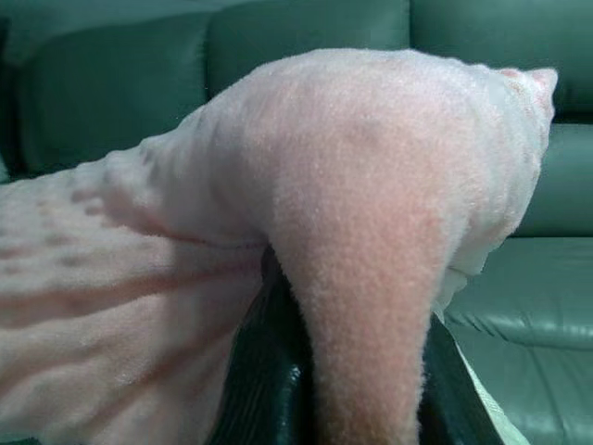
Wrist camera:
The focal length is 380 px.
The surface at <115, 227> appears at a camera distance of 5.2 inches.
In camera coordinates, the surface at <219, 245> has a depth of 4.4 inches.
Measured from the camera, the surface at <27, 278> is 4.7 inches away.
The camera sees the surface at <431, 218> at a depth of 2.3 inches.
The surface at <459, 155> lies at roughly 2.6 inches from the camera.
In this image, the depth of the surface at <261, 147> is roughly 2.8 inches.
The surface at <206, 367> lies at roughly 4.0 inches from the camera.
